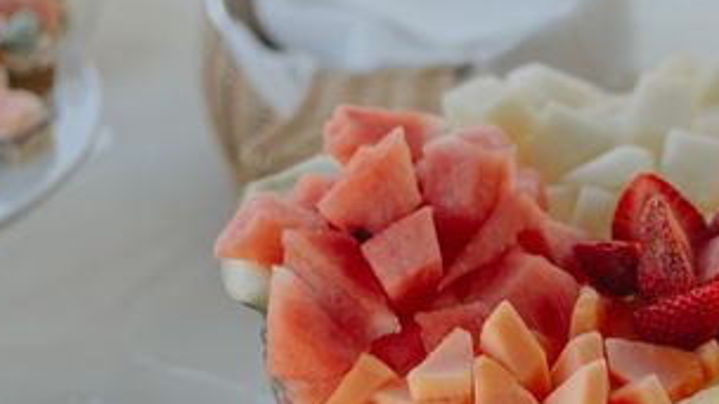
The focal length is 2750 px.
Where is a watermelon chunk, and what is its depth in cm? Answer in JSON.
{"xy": [377, 128], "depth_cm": 99.3}
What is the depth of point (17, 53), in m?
1.151
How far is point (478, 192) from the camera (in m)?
0.952
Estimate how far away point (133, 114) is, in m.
1.303
